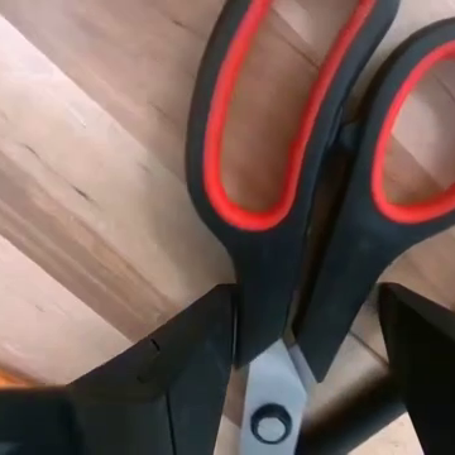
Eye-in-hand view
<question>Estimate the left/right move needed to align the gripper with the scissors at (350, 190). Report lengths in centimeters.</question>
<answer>right by 0.5cm</answer>
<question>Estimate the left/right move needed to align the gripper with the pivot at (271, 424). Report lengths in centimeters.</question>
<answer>left by 1.2cm</answer>
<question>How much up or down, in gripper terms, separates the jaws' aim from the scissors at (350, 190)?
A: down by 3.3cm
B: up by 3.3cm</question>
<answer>B: up by 3.3cm</answer>
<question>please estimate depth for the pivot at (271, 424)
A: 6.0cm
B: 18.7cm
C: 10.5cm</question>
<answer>C: 10.5cm</answer>
